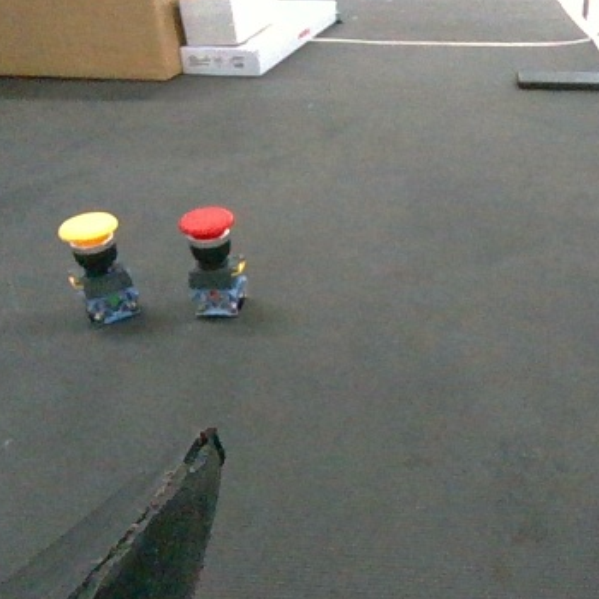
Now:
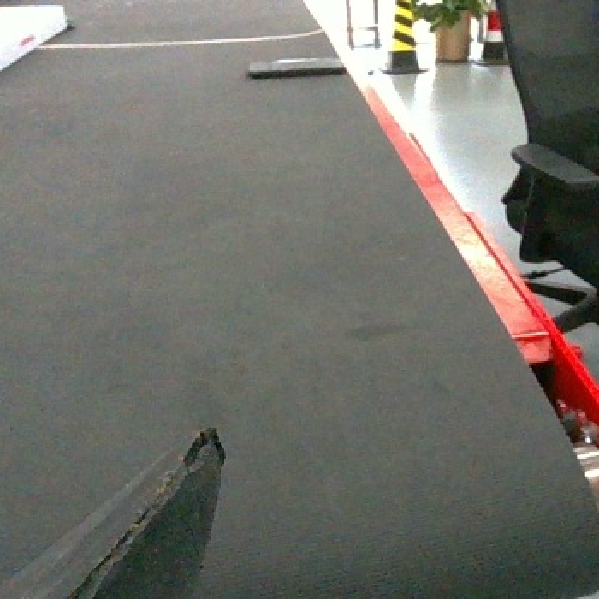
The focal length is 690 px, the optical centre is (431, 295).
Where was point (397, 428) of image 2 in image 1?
out of view
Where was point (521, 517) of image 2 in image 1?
out of view
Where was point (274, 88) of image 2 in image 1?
[547, 101]
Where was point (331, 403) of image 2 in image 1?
out of view
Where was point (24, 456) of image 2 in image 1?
[329, 535]
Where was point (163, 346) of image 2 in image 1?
[467, 414]
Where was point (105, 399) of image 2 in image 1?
[410, 474]
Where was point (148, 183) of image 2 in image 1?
[427, 200]
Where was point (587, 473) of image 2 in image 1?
out of view
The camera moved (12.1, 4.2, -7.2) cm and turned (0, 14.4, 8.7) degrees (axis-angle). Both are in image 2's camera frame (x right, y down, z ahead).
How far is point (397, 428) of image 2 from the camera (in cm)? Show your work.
In image 1: out of view, so can't triangulate
Depth ~ 43.1 cm
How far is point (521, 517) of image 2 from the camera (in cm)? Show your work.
In image 1: out of view, so can't triangulate
Depth ~ 38.8 cm
